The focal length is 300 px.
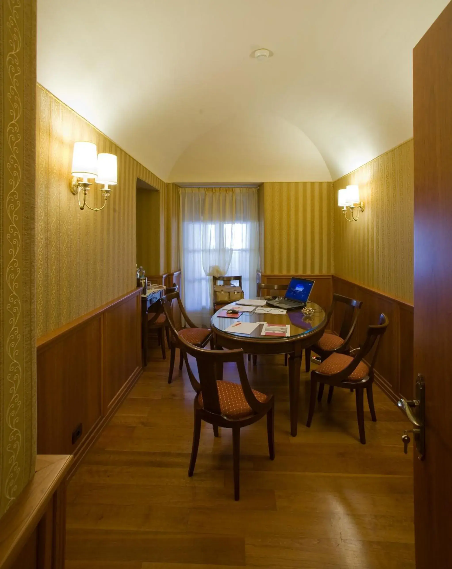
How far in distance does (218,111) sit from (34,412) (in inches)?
153

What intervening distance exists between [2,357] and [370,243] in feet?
12.4

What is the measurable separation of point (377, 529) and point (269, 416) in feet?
2.55

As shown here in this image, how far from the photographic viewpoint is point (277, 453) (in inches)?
85.2

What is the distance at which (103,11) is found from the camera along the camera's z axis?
1760 mm

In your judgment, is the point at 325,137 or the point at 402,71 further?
the point at 325,137

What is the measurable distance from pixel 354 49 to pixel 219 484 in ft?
10.6

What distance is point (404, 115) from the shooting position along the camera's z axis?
8.29 ft

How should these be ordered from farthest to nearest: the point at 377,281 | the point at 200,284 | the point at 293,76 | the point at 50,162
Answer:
1. the point at 200,284
2. the point at 377,281
3. the point at 293,76
4. the point at 50,162

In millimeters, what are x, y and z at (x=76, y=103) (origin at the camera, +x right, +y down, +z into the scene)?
(-1029, -1250, 2088)

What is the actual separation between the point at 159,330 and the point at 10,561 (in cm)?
353

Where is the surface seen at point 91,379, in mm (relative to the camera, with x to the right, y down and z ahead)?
(-1022, 722, 2309)

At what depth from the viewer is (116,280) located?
2.87 m

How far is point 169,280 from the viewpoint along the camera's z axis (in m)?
4.90

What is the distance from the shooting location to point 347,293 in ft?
14.3

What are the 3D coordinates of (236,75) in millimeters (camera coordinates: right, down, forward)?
(98, -1996, 2893)

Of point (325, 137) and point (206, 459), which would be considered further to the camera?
point (325, 137)

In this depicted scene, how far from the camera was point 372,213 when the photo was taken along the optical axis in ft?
11.6

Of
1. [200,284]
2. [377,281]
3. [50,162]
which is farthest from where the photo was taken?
[200,284]

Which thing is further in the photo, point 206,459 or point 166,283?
point 166,283

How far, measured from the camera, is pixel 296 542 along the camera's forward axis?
4.92 feet

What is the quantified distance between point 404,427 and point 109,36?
3.53 meters

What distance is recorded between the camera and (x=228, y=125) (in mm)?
4512
